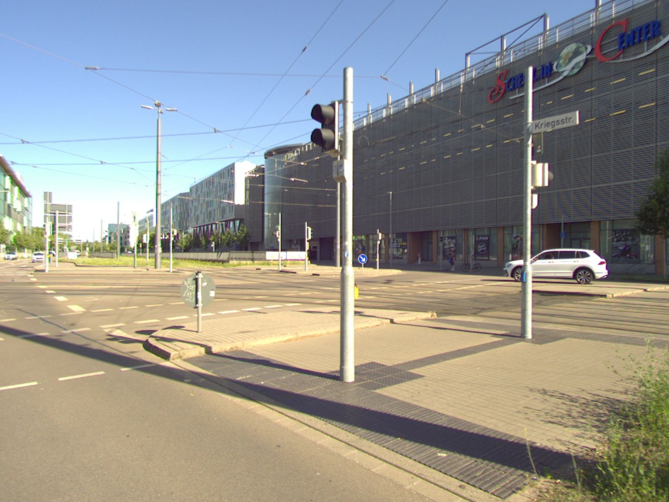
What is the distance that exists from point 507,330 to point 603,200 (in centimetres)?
3940

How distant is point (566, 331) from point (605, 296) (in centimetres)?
903

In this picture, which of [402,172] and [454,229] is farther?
[402,172]

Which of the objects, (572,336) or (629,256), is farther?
(629,256)

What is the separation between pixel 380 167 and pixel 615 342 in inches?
2744

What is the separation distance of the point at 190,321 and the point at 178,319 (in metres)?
0.47

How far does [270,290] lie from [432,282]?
924 centimetres

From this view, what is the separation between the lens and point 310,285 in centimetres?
2122

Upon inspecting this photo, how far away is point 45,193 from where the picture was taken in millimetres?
36730

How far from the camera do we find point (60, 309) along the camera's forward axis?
11.9m

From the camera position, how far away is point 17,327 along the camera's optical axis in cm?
925

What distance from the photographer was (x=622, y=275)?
2135 cm

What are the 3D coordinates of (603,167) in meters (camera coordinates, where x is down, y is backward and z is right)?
(-7.25, -41.29, 23.88)

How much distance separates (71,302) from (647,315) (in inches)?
604

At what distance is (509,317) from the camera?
10.3 metres

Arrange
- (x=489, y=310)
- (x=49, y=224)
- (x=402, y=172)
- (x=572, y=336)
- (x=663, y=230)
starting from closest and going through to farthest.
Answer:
(x=572, y=336) < (x=489, y=310) < (x=663, y=230) < (x=49, y=224) < (x=402, y=172)

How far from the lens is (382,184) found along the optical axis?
70.3 metres

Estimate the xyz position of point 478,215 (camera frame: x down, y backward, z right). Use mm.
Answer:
(-4035, -54271, 16850)

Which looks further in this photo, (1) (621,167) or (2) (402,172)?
(2) (402,172)

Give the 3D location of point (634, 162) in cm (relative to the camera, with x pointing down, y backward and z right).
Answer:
(-721, -3900, 2513)

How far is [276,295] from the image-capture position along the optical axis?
15789 mm

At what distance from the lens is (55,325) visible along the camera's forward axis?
31.1 feet

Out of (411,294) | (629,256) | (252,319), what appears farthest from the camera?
(629,256)
